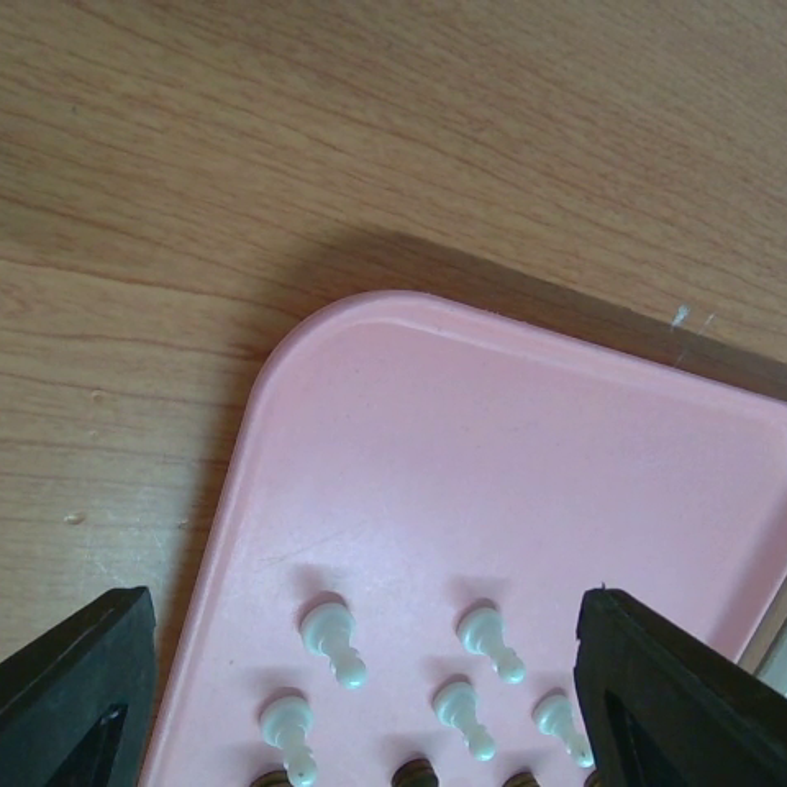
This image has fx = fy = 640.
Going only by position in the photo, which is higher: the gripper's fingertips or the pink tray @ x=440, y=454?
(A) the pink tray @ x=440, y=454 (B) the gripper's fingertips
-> A
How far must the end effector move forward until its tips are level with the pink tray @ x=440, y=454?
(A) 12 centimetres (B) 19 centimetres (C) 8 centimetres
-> C
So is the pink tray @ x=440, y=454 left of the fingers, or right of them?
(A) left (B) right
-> B
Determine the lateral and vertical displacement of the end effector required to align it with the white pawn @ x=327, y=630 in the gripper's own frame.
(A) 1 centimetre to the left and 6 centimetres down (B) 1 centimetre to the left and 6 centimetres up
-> A
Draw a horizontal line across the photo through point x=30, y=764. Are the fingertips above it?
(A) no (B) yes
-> B
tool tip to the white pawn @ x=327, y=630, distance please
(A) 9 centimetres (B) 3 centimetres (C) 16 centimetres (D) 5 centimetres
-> A
